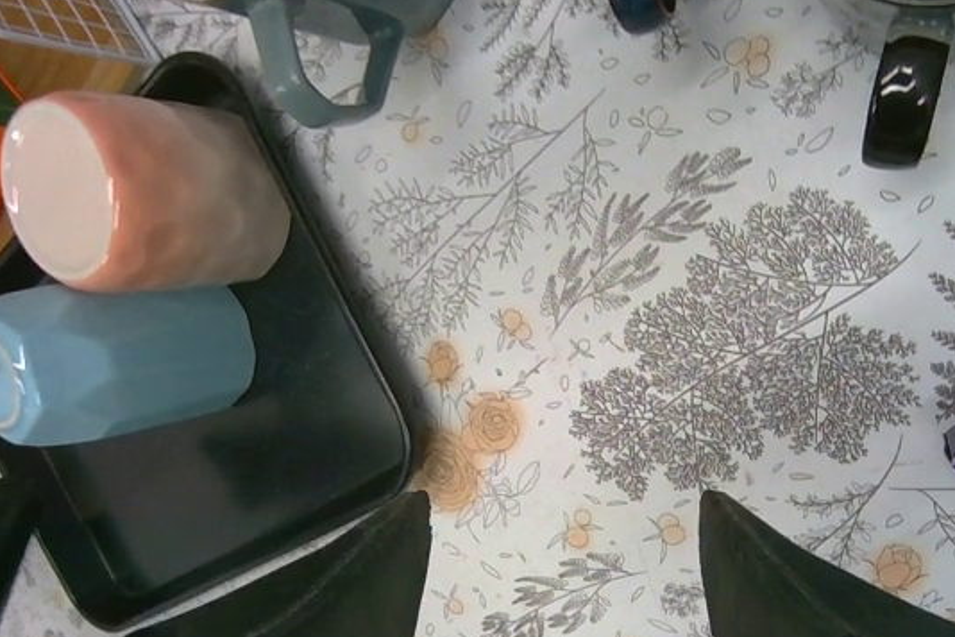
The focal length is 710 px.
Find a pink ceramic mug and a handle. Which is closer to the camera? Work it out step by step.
Pink ceramic mug: at (133, 192), depth ≈ 28.2 cm
Handle: at (916, 52), depth ≈ 17.0 cm
Depths: 17.0 < 28.2
Closer: handle
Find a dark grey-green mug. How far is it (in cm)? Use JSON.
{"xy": [363, 11], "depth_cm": 25.0}
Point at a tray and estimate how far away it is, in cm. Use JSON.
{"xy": [152, 514], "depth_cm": 46.3}
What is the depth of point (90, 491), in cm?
48.6
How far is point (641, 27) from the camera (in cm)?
21.1
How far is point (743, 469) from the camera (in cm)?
29.5
